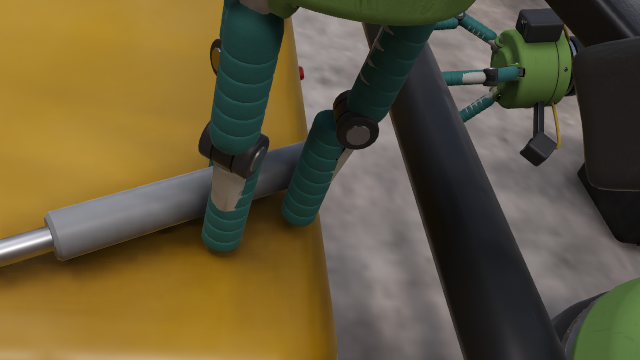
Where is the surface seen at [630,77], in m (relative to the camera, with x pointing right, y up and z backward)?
(0.046, 0.015, -0.086)

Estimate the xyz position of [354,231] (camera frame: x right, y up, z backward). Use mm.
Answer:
(56, -83, -931)

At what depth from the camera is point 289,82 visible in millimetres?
297

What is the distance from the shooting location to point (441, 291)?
891 mm

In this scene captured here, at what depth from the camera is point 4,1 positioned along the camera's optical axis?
0.271 metres

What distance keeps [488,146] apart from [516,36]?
655 mm

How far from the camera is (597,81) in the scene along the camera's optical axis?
0.090 metres

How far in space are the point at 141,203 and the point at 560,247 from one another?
3.275 ft

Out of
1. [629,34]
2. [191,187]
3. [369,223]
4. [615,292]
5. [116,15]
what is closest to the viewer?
[629,34]

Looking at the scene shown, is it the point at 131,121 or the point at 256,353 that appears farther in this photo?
the point at 131,121

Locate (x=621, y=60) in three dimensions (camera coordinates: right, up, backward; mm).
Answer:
(45, 18, -86)

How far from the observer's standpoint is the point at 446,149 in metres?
0.227

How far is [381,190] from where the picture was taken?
40.17 inches

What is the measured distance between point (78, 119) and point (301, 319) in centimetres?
12.0

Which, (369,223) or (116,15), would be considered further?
(369,223)

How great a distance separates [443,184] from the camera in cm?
21.4

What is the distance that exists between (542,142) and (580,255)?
55.8 cm

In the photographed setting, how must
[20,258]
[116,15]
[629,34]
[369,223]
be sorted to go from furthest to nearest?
[369,223] > [116,15] > [20,258] > [629,34]

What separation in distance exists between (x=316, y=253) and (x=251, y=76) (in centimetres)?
10.6

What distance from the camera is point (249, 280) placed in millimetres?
197

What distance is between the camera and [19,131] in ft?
0.710

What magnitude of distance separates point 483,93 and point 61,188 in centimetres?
127.9

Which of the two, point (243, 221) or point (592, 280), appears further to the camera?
point (592, 280)
